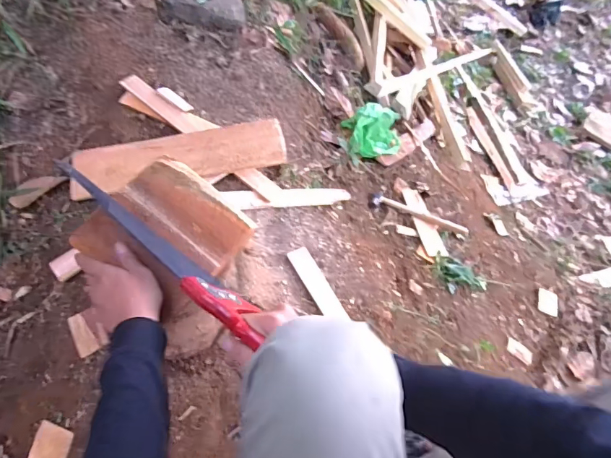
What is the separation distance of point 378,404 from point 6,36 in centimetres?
97.6

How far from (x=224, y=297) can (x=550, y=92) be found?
1.86 m

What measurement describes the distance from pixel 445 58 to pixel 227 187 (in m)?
1.12

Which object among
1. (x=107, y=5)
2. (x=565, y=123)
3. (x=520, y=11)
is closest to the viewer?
(x=107, y=5)

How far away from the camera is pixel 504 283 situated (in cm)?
105.3

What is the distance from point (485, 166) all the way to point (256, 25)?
0.82 m

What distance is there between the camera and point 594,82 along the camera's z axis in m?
1.91

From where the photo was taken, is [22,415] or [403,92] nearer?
[22,415]

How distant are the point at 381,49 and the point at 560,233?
31.42 inches

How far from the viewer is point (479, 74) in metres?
1.67

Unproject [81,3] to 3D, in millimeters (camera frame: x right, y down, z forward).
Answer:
(-464, -468, 894)

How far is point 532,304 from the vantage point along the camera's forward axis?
3.515ft

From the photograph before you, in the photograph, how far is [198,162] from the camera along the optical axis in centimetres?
80.8

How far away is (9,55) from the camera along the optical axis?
848mm

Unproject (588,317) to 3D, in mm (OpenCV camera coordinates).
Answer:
(717, 224, 1092)

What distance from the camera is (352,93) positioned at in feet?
3.95

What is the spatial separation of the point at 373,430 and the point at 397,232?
75.4 cm

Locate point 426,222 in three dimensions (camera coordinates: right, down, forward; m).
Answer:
(0.298, -0.017, 1.061)

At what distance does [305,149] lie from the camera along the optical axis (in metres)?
1.00

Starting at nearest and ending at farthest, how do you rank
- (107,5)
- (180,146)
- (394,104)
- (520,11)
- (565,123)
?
(180,146), (107,5), (394,104), (565,123), (520,11)

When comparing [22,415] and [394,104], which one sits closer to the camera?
[22,415]

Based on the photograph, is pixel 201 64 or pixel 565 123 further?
pixel 565 123

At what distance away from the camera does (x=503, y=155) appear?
1.44 m
